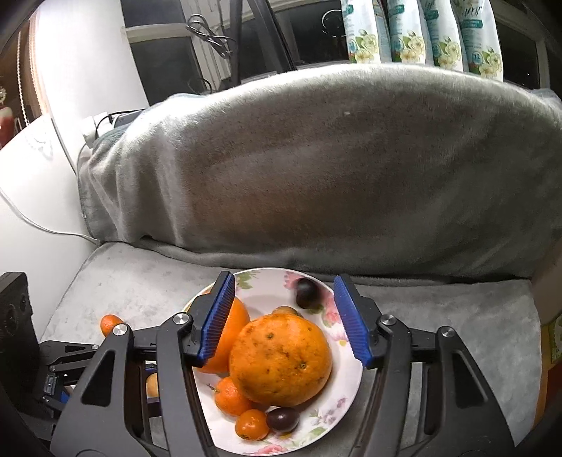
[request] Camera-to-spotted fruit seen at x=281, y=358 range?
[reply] The spotted fruit seen at x=281, y=358 sits about 4.4 inches away.
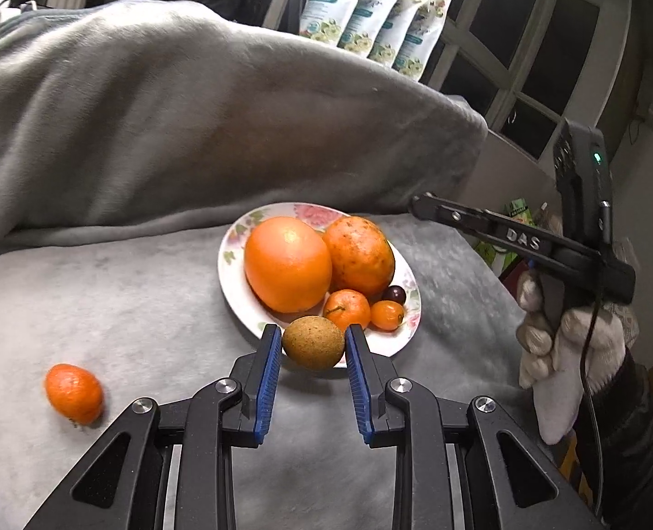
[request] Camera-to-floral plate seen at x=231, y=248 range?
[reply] The floral plate seen at x=231, y=248 sits about 8.6 inches away.
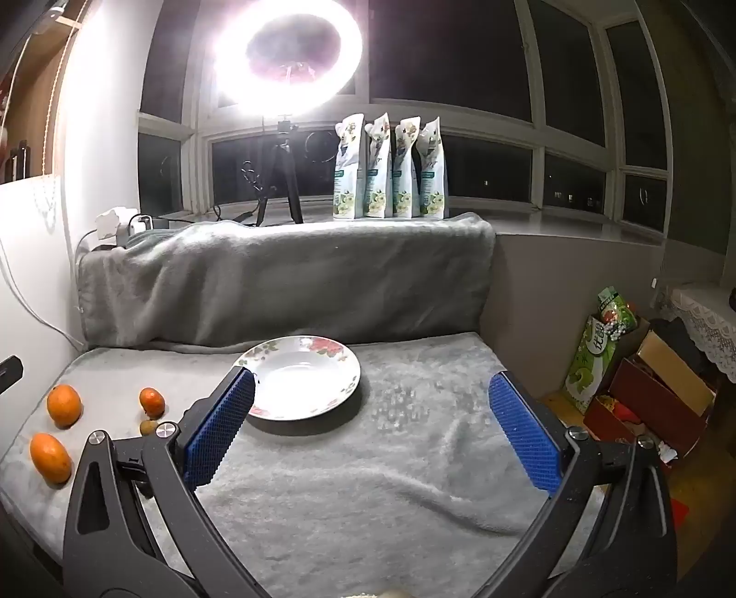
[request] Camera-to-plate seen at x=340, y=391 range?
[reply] The plate seen at x=340, y=391 sits about 13.3 inches away.
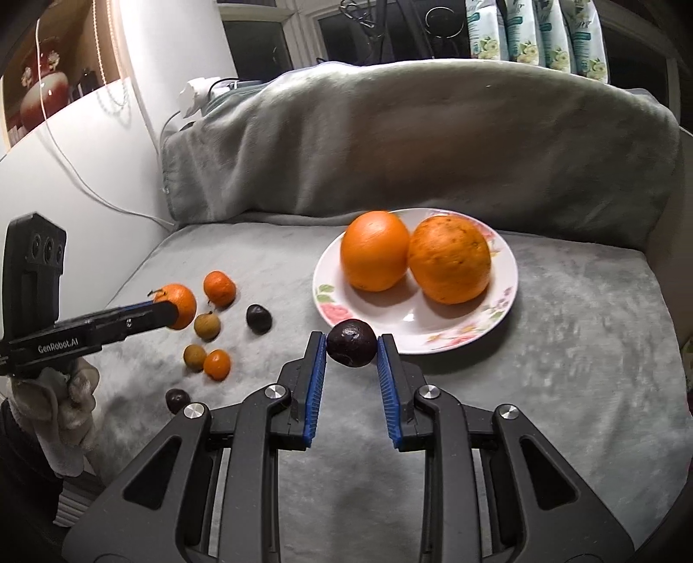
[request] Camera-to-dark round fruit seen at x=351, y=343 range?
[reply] The dark round fruit seen at x=351, y=343 sits about 4.6 inches away.
